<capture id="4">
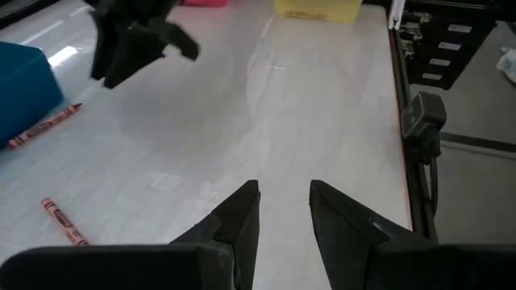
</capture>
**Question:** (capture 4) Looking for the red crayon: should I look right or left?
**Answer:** left

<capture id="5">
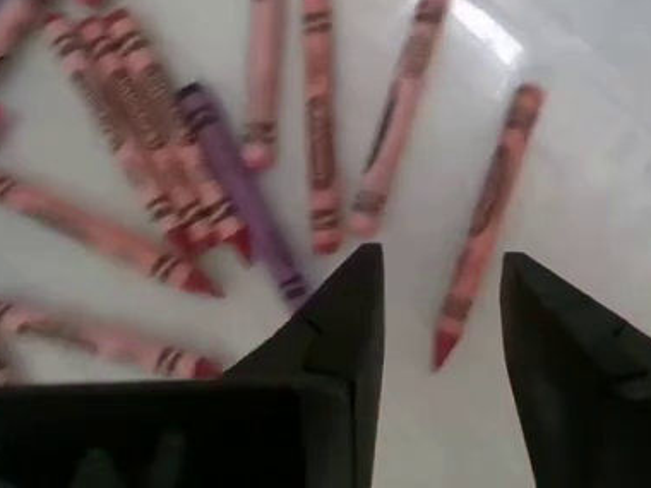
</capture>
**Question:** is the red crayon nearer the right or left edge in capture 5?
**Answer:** right

